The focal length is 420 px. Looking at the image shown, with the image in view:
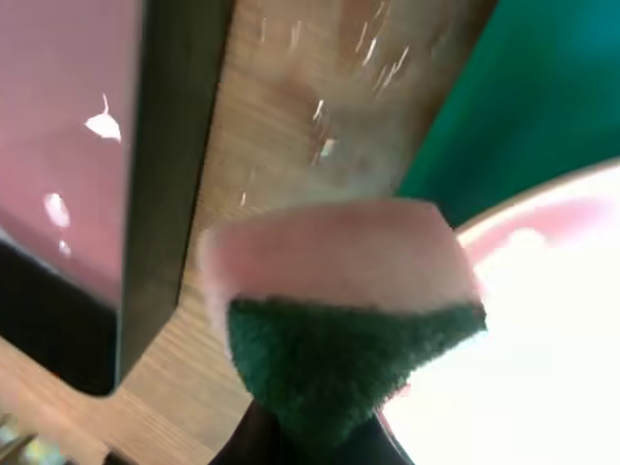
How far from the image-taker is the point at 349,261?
7.8 centimetres

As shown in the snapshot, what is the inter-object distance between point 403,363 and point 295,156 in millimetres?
79

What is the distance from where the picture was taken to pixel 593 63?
91 mm

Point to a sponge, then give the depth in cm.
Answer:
(333, 297), 7.4 cm

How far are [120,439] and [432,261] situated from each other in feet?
0.935

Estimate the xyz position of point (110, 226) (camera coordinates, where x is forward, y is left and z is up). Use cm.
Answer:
(18.0, 8.6, 0.3)

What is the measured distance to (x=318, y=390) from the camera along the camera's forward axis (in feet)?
0.227

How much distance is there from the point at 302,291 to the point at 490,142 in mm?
67

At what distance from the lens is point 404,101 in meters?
0.113

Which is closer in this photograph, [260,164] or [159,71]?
[159,71]

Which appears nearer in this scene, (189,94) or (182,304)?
(189,94)

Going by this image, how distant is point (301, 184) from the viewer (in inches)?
5.40

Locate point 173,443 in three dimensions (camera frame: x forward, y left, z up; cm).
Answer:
(25.3, 8.3, -12.8)

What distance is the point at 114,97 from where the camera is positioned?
0.148m

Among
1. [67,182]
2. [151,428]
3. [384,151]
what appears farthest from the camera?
[151,428]

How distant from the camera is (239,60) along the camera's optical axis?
0.417ft

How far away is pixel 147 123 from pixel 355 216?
2.51 inches

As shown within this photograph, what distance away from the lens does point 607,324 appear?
115 mm
